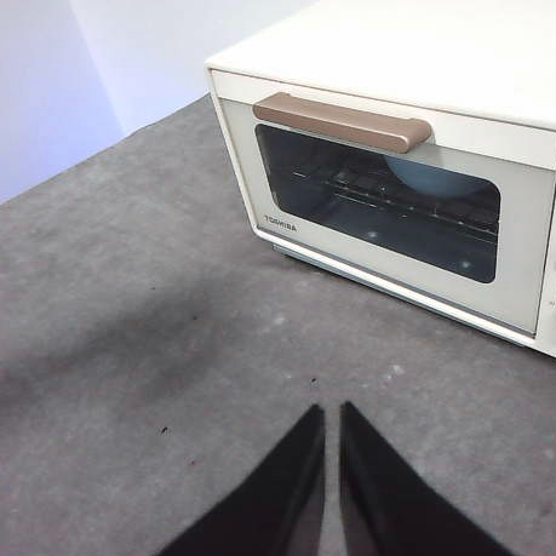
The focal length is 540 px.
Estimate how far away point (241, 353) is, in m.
0.478
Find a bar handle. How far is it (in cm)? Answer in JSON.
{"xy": [394, 133], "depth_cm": 33.2}
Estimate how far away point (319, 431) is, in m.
0.106
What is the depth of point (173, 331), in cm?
51.2
